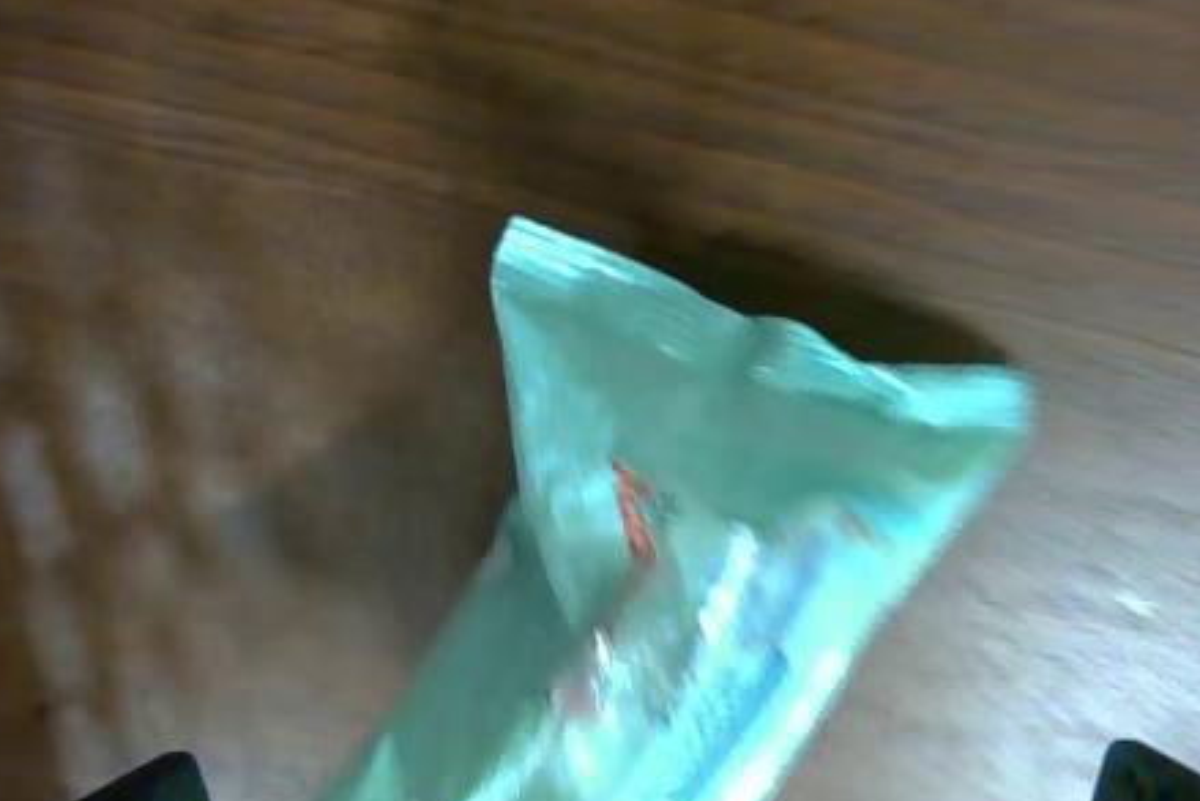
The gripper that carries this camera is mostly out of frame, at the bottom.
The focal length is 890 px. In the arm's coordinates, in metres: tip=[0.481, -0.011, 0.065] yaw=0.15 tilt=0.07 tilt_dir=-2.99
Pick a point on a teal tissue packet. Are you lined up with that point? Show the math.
Teal tissue packet: pixel (755, 471)
Going straight down, the gripper lands at: (667, 639)
Error right in the image ≈ 0.011 m
Error up in the image ≈ 0.021 m
Image right, in the arm's axes = (cos(yaw), sin(yaw)) = (cos(0.15), sin(0.15)) = (0.989, 0.149)
Image up, in the arm's axes = (-sin(yaw), cos(yaw)) = (-0.149, 0.989)
Move = error right · image right + error up · image up = 0.011 · (0.989, 0.149) + 0.021 · (-0.149, 0.989) = (0.008, 0.022) m
Goal = tip + move = (0.481, -0.011) + (0.008, 0.022) = (0.489, 0.011) m
Distance to move = √(0.008² + 0.022²) = 0.023 m
Lined up (within 0.02 m)? 0.023 ≥ 0.02, so no
